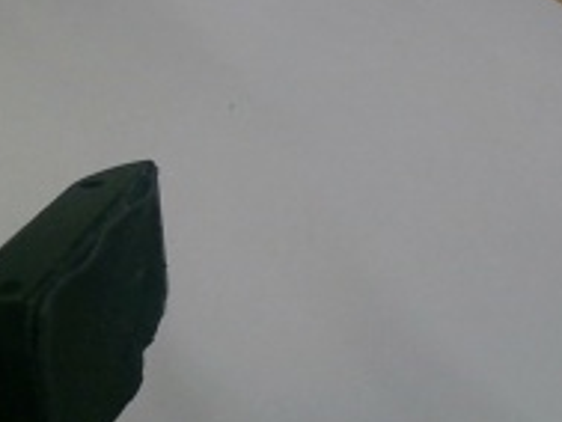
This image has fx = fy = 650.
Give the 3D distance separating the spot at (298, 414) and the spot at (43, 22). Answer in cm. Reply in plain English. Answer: Somewhere around 18.6 centimeters.
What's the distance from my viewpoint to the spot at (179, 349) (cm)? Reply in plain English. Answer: The depth is 18.0 centimeters.
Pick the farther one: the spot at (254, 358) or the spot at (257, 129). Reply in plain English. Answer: That would be the spot at (257, 129).
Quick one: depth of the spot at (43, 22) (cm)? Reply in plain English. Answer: Close to 26.4 centimeters.
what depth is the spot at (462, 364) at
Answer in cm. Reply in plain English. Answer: Depth: 19.6 centimeters.
